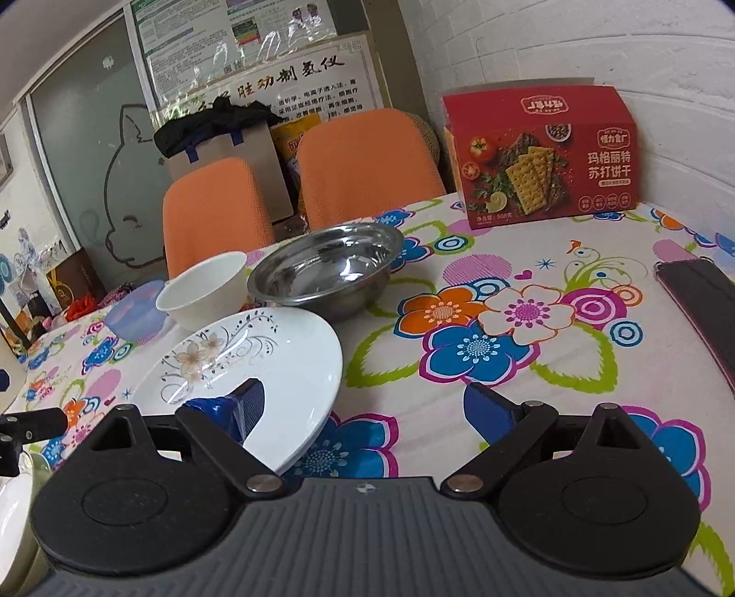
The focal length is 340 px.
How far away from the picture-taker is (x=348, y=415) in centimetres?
20.3

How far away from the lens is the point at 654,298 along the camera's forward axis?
0.199 m

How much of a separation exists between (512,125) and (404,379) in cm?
27.9

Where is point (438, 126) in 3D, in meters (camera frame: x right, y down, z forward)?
(0.265, -0.653, 1.155)

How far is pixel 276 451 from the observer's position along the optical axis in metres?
0.185

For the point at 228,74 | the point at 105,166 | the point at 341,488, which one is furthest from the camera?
the point at 105,166

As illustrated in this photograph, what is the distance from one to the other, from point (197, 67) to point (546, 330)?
58.64 inches

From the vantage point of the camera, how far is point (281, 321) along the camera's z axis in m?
0.269

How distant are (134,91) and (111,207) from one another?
1.908ft

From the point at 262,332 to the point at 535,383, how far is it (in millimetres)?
211

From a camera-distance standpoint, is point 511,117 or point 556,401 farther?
point 511,117

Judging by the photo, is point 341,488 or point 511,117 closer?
point 341,488

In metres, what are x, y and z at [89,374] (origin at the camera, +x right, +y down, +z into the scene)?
(-0.361, 0.097, 0.329)

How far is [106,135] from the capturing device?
1110mm

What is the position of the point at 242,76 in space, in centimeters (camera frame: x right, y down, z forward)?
(-48.9, -87.4, 107.4)

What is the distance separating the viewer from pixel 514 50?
47.4cm

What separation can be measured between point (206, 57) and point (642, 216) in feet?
4.853

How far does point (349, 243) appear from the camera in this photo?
0.336 metres

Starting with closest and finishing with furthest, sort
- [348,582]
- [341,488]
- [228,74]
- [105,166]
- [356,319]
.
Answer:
[348,582] → [341,488] → [356,319] → [228,74] → [105,166]

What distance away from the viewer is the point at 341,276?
328 millimetres

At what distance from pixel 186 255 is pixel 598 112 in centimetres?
101.3

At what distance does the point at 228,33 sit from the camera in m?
0.963
